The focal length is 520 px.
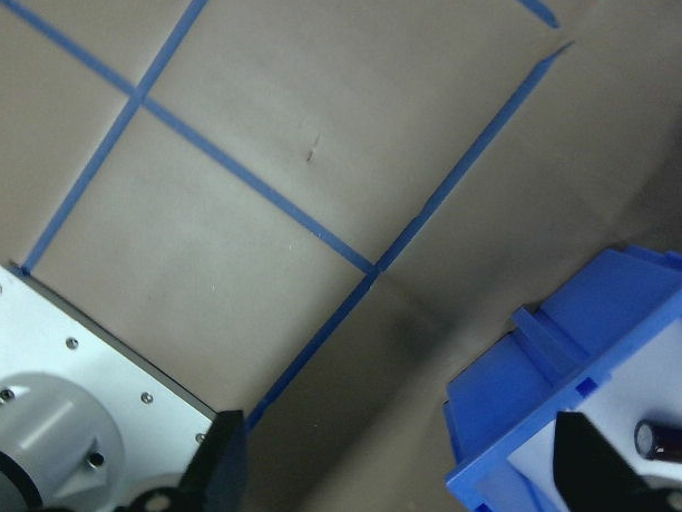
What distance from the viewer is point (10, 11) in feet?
1.350

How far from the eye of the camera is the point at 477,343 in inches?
16.94

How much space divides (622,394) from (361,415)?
21.1cm

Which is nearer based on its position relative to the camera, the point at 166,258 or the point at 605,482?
the point at 605,482

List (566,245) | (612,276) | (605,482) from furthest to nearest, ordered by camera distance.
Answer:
1. (566,245)
2. (612,276)
3. (605,482)

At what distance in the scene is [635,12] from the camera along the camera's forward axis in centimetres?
37.8

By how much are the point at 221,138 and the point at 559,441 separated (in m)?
0.352

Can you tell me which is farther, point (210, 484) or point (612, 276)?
point (612, 276)

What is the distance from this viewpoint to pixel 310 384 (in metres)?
0.448

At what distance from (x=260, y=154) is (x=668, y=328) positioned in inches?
13.62

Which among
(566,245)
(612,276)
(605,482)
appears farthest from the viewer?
(566,245)

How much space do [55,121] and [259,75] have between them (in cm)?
17.3

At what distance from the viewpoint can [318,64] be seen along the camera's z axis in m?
0.401

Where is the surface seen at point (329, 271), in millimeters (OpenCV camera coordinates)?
(-10, 13, 429)

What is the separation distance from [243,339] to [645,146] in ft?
1.176

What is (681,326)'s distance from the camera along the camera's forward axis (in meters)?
0.391

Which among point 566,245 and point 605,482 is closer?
point 605,482

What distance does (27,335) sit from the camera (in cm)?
44.9

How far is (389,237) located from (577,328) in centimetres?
15.5

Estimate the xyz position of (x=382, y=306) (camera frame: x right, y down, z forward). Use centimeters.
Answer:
(3.5, 4.2, 43.1)

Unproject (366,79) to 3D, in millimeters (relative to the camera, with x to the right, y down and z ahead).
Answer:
(20, -137, 400)

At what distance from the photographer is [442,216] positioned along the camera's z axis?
0.414 meters

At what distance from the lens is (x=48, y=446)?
0.401m
